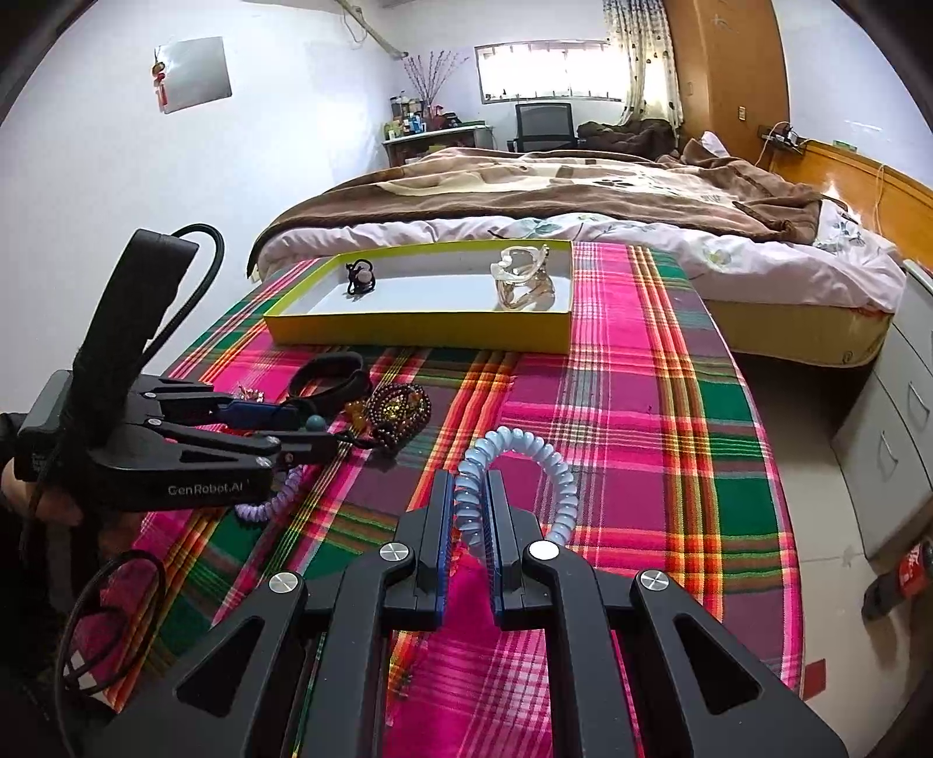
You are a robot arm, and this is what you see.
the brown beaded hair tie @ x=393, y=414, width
42mm.

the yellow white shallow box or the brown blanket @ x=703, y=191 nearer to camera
The yellow white shallow box.

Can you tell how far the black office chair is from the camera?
2114mm.

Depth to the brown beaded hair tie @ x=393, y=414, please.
216mm.

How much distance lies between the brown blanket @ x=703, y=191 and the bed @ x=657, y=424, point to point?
1361mm.

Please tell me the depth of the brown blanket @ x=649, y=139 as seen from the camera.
1730mm.

